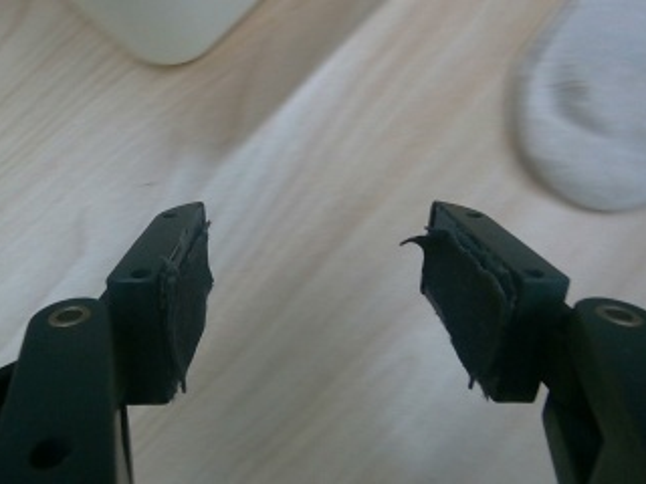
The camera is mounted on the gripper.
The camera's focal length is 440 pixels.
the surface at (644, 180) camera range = 0.187 m
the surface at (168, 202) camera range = 0.172 m
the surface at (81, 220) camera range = 0.169 m
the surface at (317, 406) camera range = 0.160 m
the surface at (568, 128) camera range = 0.191 m
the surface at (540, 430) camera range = 0.163 m
